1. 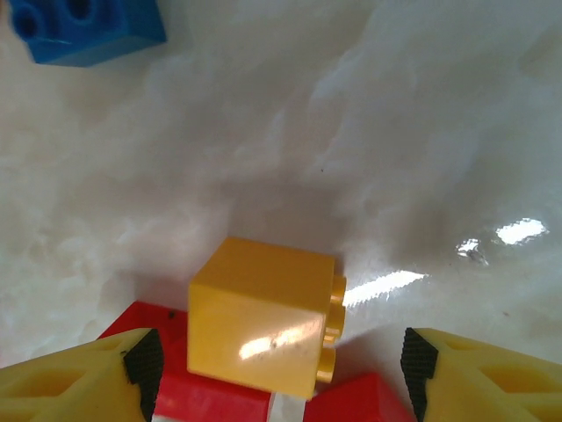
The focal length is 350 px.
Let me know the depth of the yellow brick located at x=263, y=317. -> 9.3 cm
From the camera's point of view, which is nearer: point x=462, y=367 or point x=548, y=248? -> point x=462, y=367
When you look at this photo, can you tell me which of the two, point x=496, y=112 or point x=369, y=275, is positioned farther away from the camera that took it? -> point x=369, y=275
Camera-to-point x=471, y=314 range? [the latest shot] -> 11.4 cm
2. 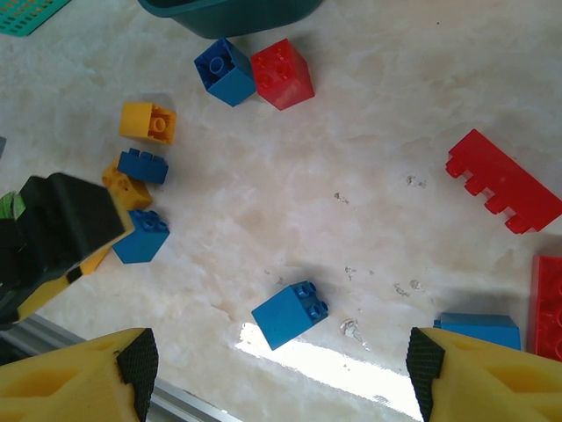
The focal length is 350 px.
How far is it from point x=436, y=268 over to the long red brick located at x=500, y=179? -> 7.0 cm
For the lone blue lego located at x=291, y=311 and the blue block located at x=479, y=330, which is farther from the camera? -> the lone blue lego
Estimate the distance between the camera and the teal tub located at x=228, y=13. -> 25.6 cm
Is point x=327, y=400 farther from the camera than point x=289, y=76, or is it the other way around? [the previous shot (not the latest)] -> point x=327, y=400
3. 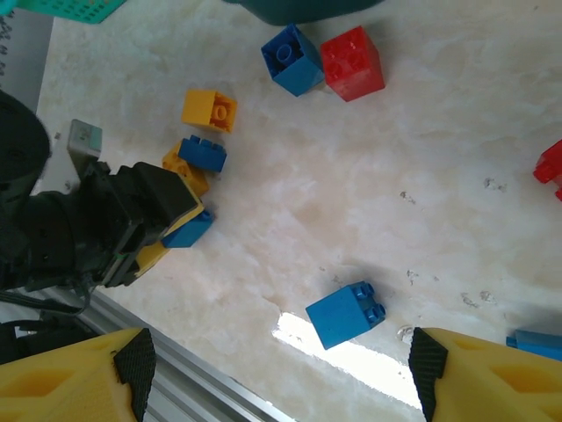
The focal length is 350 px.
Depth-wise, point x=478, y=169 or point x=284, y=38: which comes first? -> point x=478, y=169
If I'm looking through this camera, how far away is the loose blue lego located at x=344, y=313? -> 23.1 cm
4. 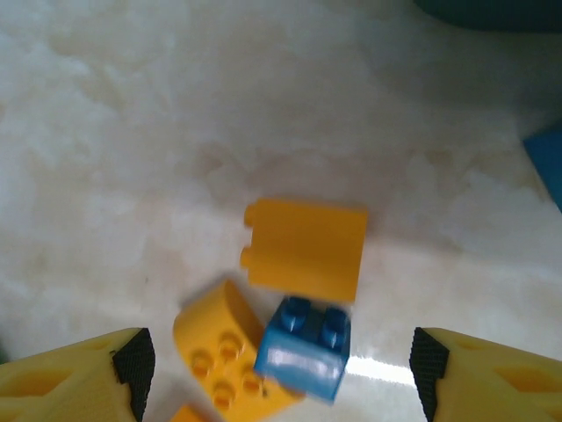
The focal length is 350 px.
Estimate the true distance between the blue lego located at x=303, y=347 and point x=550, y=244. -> 10.1 cm
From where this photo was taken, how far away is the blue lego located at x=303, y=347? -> 12.3 cm
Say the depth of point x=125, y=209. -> 16.8 cm
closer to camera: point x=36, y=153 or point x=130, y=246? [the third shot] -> point x=36, y=153
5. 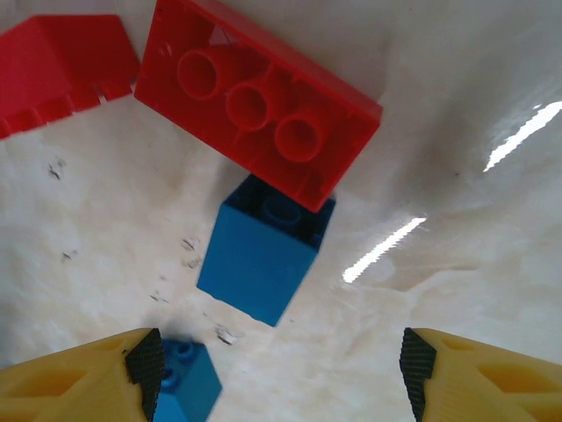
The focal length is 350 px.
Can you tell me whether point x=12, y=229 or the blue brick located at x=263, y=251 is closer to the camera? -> the blue brick located at x=263, y=251
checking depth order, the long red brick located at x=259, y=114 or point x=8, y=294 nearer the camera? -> the long red brick located at x=259, y=114
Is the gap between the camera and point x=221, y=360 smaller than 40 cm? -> yes
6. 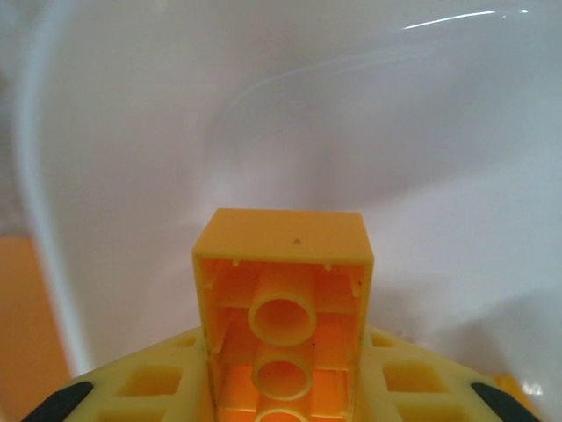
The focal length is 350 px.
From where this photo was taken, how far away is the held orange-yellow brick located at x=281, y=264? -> 7.1 cm
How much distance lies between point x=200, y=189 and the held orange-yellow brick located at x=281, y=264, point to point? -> 6.8 cm
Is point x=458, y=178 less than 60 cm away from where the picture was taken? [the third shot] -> yes
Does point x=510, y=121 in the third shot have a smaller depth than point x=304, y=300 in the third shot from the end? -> no
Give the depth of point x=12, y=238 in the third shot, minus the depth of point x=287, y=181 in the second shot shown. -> -11.2 cm
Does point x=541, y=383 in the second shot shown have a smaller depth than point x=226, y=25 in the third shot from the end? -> yes
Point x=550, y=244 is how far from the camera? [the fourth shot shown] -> 13.0 cm
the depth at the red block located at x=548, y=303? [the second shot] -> 18.5 cm
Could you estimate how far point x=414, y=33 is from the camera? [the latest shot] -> 10.7 cm
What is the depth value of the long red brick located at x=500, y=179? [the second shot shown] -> 18.9 cm
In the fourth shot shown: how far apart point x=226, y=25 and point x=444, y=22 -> 8.7 cm
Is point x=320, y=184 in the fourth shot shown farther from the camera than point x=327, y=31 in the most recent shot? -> yes
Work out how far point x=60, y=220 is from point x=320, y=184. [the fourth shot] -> 13.5 cm
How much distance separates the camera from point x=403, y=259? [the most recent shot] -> 12.6 cm
